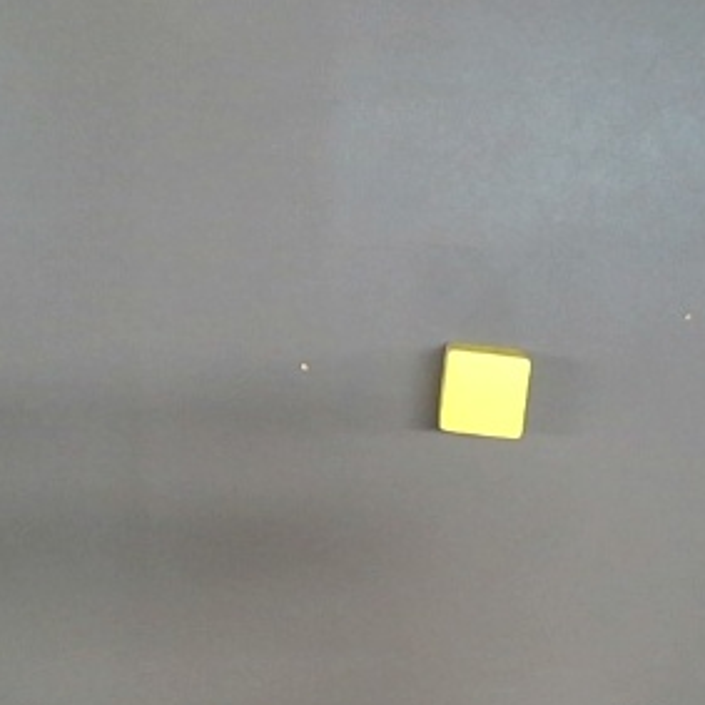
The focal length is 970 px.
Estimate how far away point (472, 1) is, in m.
0.586
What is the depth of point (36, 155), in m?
0.610
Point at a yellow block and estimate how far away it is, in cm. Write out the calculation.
Pixel: (482, 377)
Edges: (480, 434), (489, 347)
Apparent size = sqrt((489 - 480)^2 + (434 - 347)^2) = 87 px
True size ≈ 5.2 cm
Distance from the camera = focal length * true size / apparent size = 970 * 5.2 / 87 = 58.0 cm
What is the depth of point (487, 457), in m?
0.627
